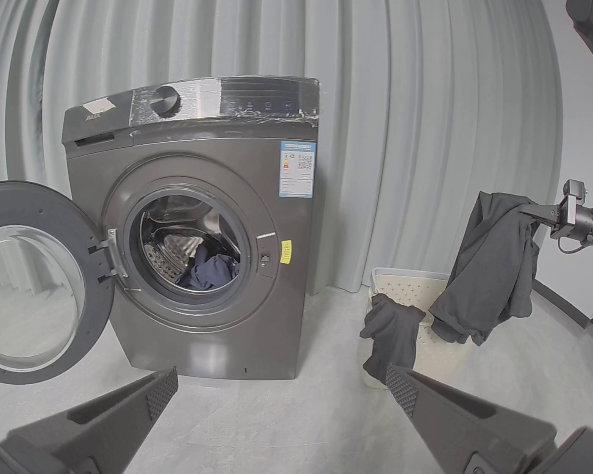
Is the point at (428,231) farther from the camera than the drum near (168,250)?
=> Yes.
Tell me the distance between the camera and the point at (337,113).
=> Approximately 88.5 centimeters.
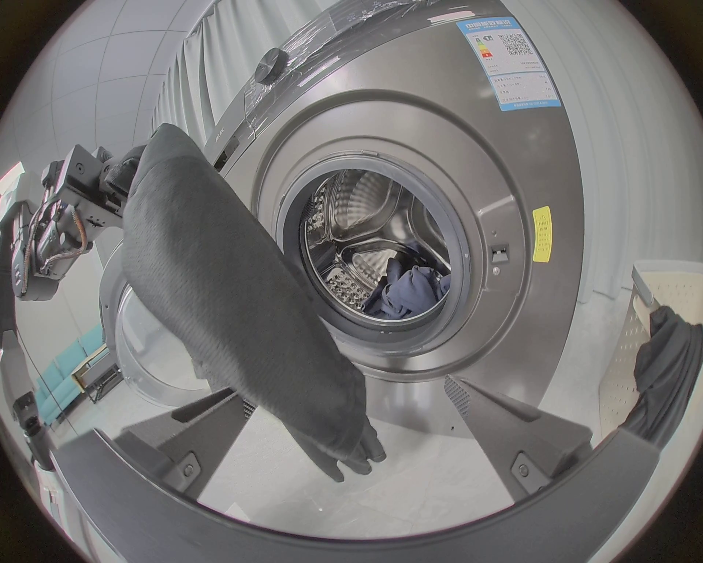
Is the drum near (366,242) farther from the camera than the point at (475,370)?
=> Yes.
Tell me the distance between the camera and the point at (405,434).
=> Approximately 41.4 centimeters.
